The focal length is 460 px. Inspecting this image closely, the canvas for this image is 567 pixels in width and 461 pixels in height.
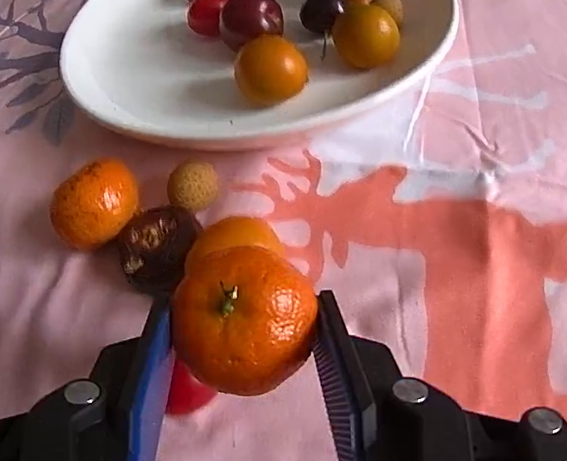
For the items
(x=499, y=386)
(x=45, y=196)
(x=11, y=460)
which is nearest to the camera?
(x=11, y=460)

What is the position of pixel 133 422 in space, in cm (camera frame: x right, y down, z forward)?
(-2.5, 3.3, 7.1)

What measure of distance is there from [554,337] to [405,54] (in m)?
0.170

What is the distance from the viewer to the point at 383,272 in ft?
0.625

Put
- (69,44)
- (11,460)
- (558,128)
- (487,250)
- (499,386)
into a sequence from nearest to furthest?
(11,460) → (499,386) → (487,250) → (558,128) → (69,44)

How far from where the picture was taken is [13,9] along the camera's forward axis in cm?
39.5

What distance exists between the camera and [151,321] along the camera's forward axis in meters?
0.102

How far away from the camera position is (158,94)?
0.259 metres

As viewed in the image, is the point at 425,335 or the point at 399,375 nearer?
the point at 399,375

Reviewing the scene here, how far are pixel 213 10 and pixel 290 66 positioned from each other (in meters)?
0.089

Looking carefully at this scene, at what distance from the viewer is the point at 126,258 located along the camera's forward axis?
0.620 feet

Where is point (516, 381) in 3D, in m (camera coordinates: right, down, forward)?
(0.092, 0.060, 0.157)

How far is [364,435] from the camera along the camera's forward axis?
72 mm

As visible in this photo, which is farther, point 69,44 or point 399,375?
point 69,44

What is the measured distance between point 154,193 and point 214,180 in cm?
3.8

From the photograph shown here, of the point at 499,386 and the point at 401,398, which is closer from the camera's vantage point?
the point at 401,398

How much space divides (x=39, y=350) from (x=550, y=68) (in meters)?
0.324

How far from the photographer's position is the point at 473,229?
192mm

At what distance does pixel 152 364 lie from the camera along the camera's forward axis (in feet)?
0.290

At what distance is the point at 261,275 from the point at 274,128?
10.2 cm

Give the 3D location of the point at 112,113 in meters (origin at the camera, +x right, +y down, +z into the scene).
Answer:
(-0.094, -0.064, 0.236)

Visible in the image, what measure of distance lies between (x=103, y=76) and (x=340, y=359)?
246 millimetres

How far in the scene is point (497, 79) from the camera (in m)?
0.240
